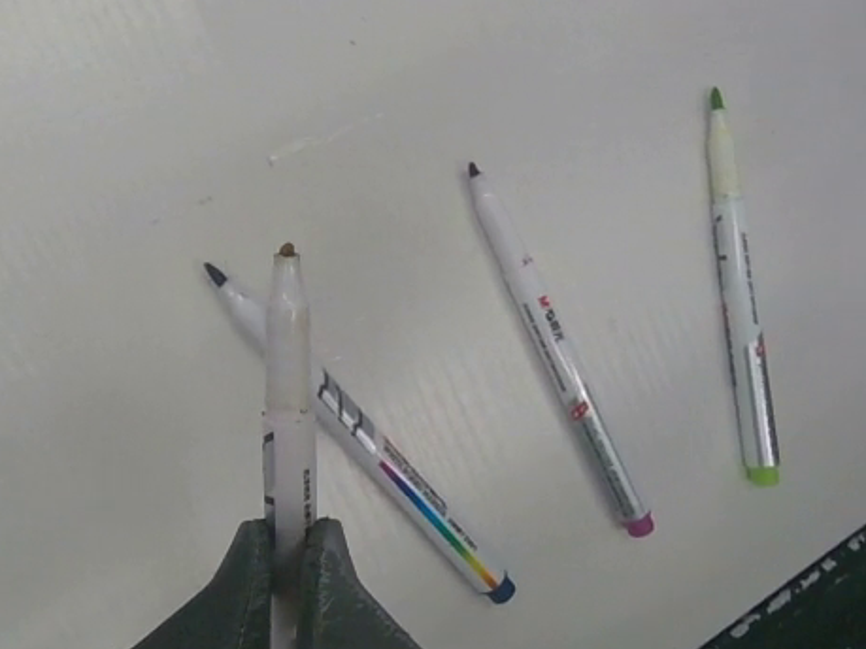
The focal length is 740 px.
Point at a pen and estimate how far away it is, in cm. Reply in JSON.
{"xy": [534, 302], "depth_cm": 21.9}
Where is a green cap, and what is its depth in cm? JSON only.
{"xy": [765, 476], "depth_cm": 25.5}
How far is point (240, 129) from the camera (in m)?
0.19
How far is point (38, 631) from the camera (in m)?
0.19
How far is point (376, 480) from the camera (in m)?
0.21
